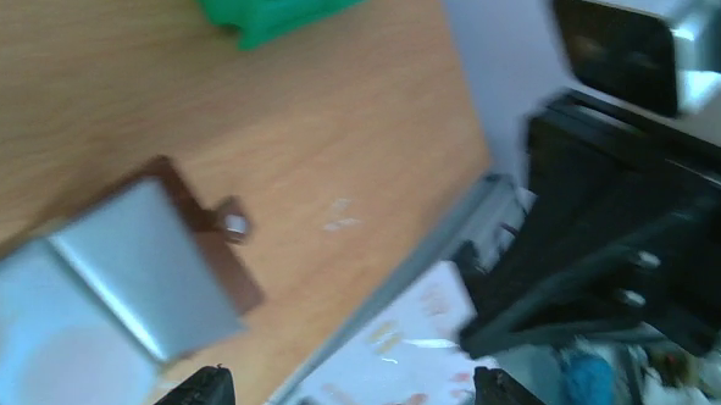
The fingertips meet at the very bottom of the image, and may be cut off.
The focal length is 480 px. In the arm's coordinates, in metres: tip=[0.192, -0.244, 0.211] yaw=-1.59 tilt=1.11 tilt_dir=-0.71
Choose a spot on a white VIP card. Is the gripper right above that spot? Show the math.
White VIP card: pixel (389, 386)
Spot straight below the gripper: (14, 376)
Error right in the image ≈ 0.052 m
Error up in the image ≈ 0.000 m
Image right, in the arm's axes = (cos(yaw), sin(yaw)) = (cos(-1.59), sin(-1.59)) = (-0.019, -1.000)
Image up, in the arm's axes = (-sin(yaw), cos(yaw)) = (1.000, -0.019)
Move = error right × image right + error up × image up = 0.052 × (-0.019, -1.000) + 0.000 × (1.000, -0.019) = (-0.001, -0.052) m
New position = tip + move = (0.192, -0.244) + (-0.001, -0.052) = (0.191, -0.296) m
Distance to move = √((-0.001)² + (-0.052)²) = 0.052 m
Lined up (within 0.02 m)? 0.052 ≥ 0.02, so no
